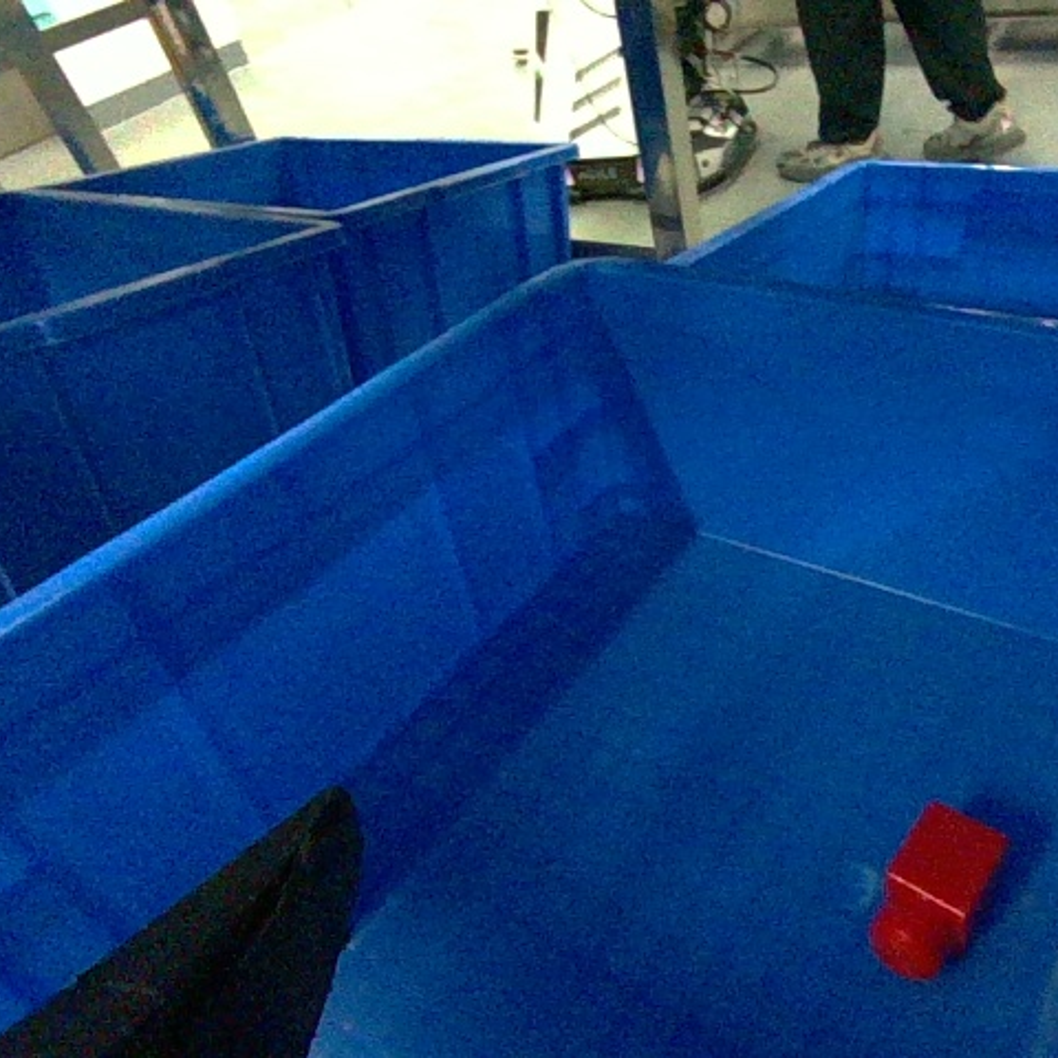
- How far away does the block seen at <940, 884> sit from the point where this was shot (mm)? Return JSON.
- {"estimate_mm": 301}
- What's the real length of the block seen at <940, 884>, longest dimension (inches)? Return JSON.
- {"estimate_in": 2.4}
